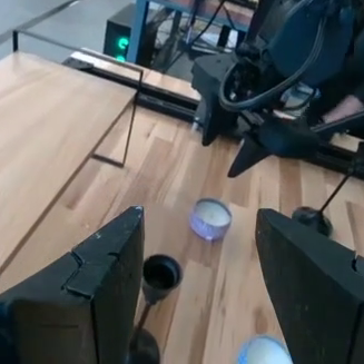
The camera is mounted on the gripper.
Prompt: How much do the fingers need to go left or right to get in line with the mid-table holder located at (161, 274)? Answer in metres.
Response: left 0.016

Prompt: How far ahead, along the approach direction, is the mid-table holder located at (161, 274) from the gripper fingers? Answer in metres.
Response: 0.146

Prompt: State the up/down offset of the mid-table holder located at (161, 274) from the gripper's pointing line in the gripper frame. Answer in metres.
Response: down 0.124

